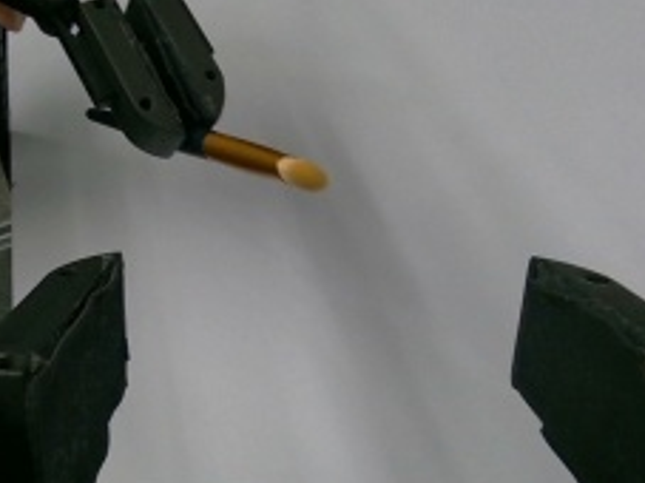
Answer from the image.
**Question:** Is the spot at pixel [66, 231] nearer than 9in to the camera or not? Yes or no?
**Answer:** no

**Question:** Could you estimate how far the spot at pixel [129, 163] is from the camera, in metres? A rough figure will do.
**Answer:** roughly 0.33m

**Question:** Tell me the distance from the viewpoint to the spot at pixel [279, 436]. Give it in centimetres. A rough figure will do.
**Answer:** roughly 23cm

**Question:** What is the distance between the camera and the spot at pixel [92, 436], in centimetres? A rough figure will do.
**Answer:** roughly 8cm

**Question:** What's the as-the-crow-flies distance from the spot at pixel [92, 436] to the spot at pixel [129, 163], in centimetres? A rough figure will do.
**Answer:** roughly 27cm

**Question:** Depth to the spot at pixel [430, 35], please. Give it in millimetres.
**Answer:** roughly 365mm

